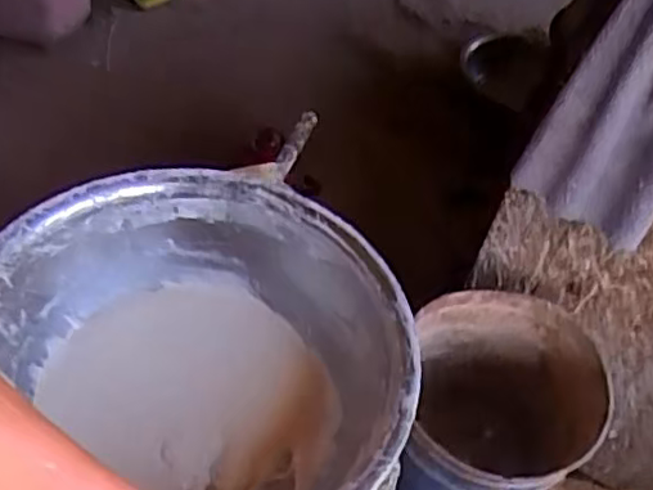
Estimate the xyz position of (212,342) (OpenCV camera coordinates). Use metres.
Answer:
(-0.162, 0.139, 1.086)

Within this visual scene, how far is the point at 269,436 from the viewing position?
0.99 metres

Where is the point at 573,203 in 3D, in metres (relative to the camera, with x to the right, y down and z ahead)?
(0.338, -0.056, 1.081)

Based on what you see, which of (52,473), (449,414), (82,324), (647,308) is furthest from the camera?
(449,414)

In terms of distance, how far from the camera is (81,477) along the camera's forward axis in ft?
1.35

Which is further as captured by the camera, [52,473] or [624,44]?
[624,44]

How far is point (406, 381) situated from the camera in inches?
33.89

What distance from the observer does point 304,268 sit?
3.544 feet

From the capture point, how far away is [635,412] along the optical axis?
4.443ft

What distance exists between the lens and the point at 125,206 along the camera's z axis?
3.484ft

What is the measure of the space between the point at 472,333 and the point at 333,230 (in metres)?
0.39

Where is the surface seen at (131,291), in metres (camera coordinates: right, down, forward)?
(-0.280, 0.066, 1.094)

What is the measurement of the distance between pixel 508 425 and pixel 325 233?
50.7 centimetres

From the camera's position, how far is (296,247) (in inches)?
42.81

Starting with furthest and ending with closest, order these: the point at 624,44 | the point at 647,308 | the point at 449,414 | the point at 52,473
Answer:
the point at 449,414, the point at 647,308, the point at 624,44, the point at 52,473

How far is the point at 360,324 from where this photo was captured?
3.302ft

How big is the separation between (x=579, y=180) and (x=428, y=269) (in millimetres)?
1115

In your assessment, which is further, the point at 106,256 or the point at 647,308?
the point at 647,308

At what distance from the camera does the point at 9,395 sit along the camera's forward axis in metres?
0.41

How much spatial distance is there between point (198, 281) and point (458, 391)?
0.54 metres

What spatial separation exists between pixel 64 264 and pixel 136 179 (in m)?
0.15

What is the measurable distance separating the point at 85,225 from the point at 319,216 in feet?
1.05
